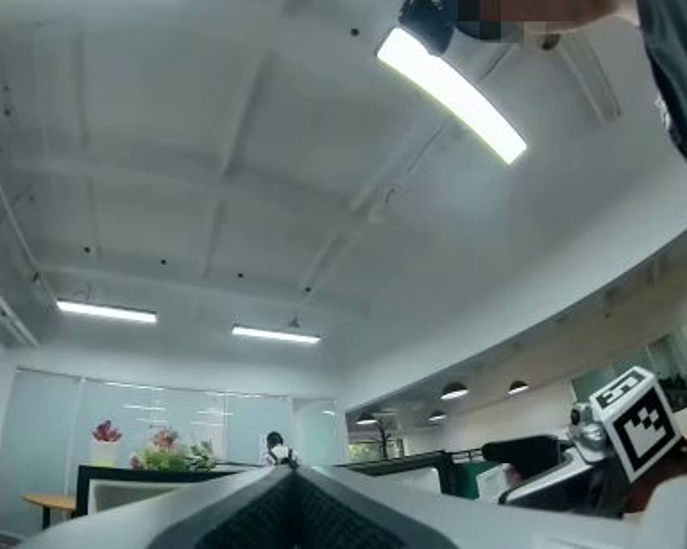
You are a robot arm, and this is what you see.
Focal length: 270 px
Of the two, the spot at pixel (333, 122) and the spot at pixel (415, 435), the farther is the spot at pixel (415, 435).
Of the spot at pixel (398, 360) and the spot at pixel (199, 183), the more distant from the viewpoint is the spot at pixel (398, 360).
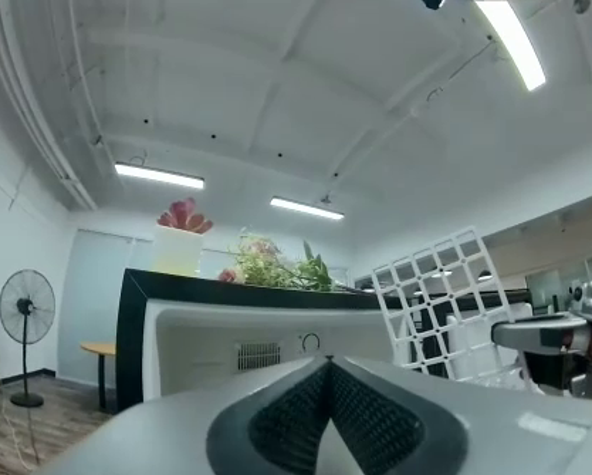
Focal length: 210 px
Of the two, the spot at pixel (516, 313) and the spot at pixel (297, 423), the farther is the spot at pixel (516, 313).
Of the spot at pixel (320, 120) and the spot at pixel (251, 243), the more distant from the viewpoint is the spot at pixel (320, 120).
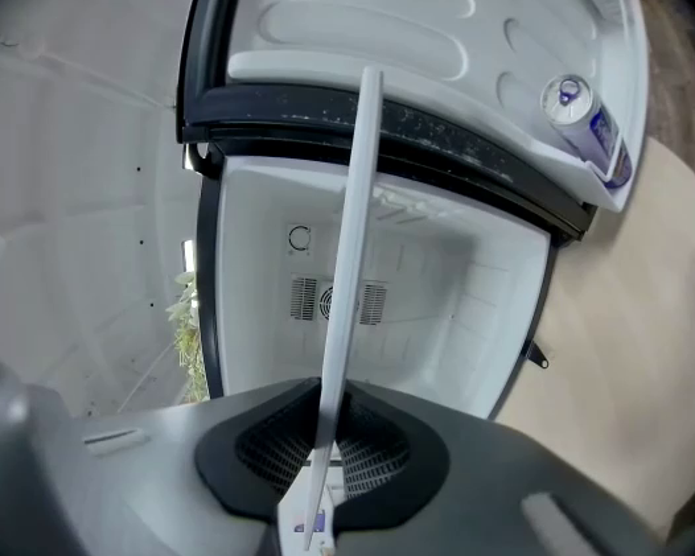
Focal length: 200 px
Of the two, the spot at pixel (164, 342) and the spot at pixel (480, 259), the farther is the spot at pixel (164, 342).
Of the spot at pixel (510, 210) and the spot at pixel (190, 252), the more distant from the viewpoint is the spot at pixel (190, 252).
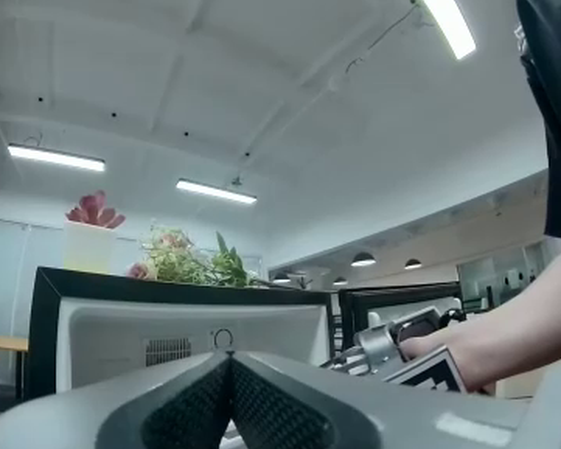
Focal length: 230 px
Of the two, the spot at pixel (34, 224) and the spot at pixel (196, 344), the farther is the spot at pixel (34, 224).
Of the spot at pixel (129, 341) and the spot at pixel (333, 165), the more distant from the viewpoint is the spot at pixel (333, 165).
